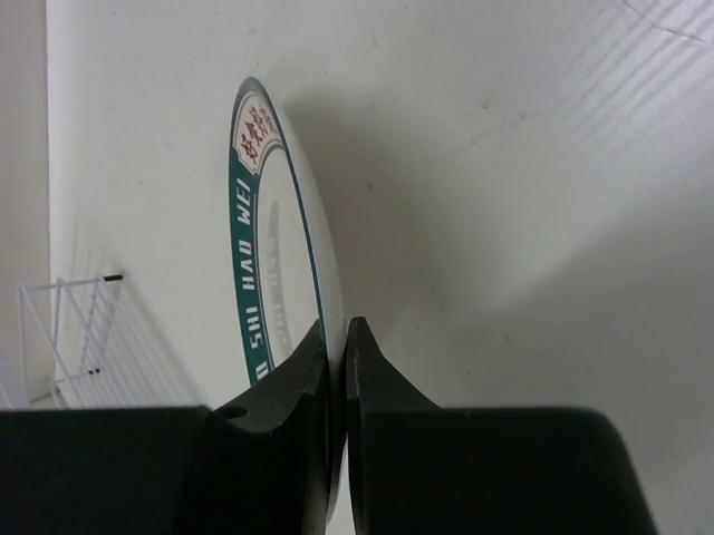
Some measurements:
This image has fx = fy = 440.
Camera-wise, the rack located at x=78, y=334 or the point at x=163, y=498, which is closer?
point at x=163, y=498
